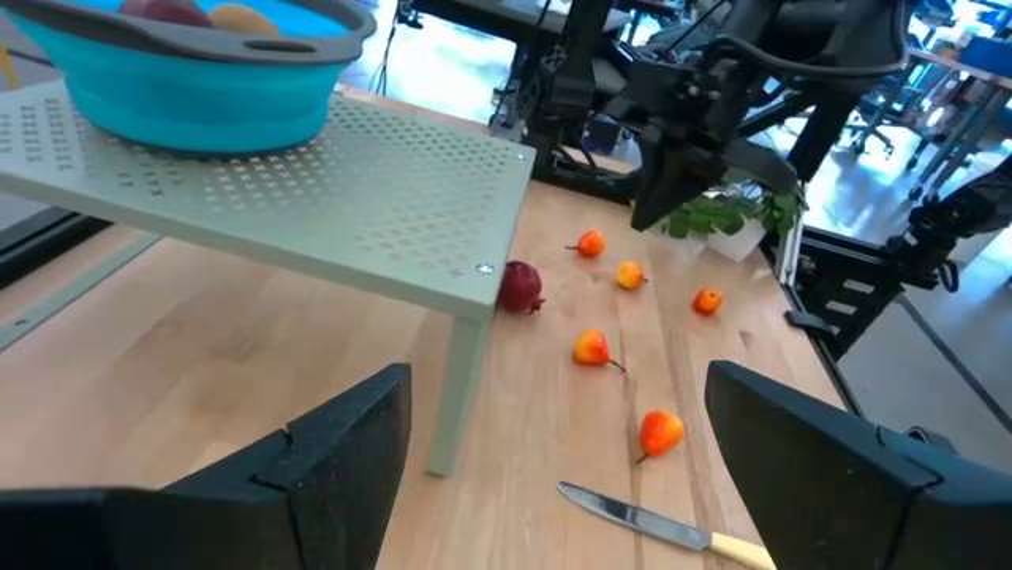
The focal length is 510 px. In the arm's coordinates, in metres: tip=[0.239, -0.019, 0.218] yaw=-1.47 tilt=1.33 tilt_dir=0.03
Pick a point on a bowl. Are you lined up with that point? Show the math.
Bowl: at (192, 89)
Spot straight below the gripper: below the image
Offset right in the image ≈ -0.165 m
Offset up in the image ≈ 0.181 m
Image right, in the arm's axes = (cos(yaw), sin(yaw)) = (cos(-1.47), sin(-1.47)) = (0.101, -0.995)
Image up, in the arm's axes = (-sin(yaw), cos(yaw)) = (0.995, 0.101)
Move = offset right · image right + offset up · image up = -0.165 · (0.101, -0.995) + 0.181 · (0.995, 0.101) = (0.163, 0.182) m
Target = tip + move = (0.239, -0.019) + (0.163, 0.182) = (0.402, 0.163) m
Length of the move = √(0.163² + 0.182²) = 0.244 m
Lined up (within 0.02 m)? 0.244 ≥ 0.02, so no
